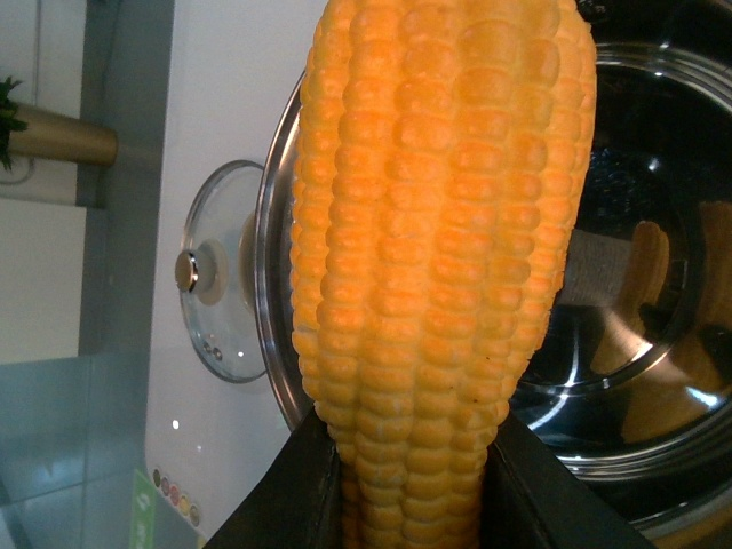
(1) Camera-to-point (643, 190) range?
A: 0.203 m
B: 0.437 m
C: 0.095 m
Solution: A
(2) please estimate depth for point (361, 61)
A: 0.065 m
B: 0.030 m
Solution: A
(3) Estimate how far from the lens point (419, 79) is.
A: 0.120 m
B: 0.063 m
C: 0.033 m
D: 0.017 m
Solution: B
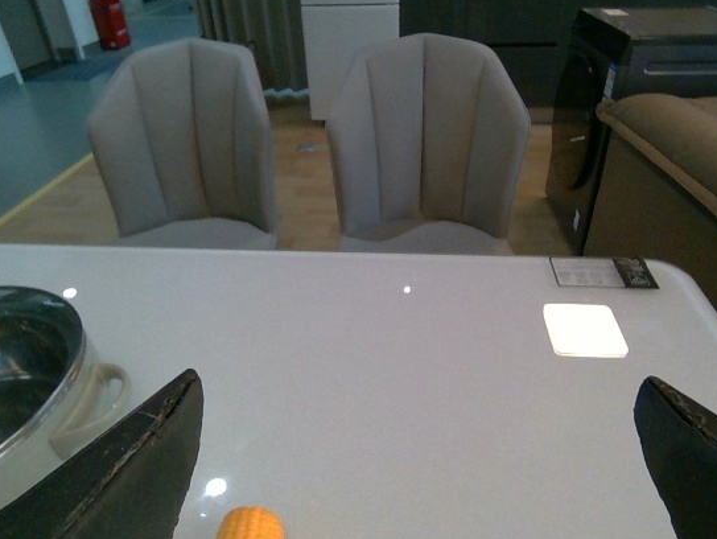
(4) Camera-to-point (60, 366) range?
A: 0.454 m
B: 0.723 m
Solution: A
(5) please estimate depth for point (123, 371)
A: 0.410 m
B: 0.277 m
Solution: A
(6) Estimate how far from the lens point (13, 303) is.
A: 0.468 m
B: 0.273 m
C: 0.159 m
Solution: A
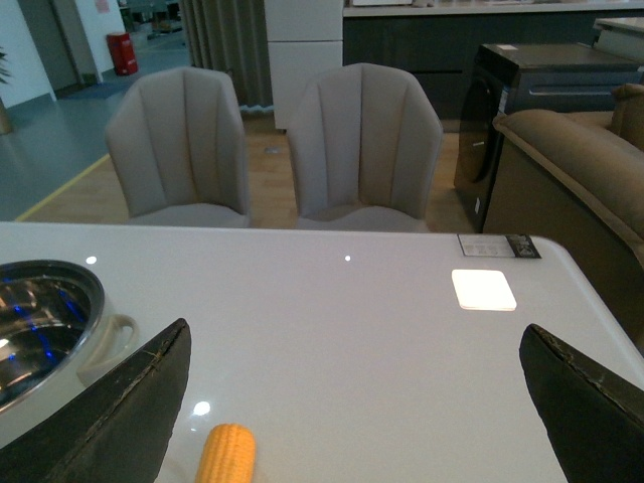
(7) Camera-to-point (455, 394) range?
A: 0.944 m
B: 0.491 m
C: 0.256 m
Solution: B
(8) please estimate depth for point (269, 370)
A: 0.524 m
B: 0.259 m
Solution: A
(9) Estimate how far from the lens point (400, 375) is.
A: 0.748 m
B: 0.518 m
C: 1.081 m
D: 1.563 m
Solution: B
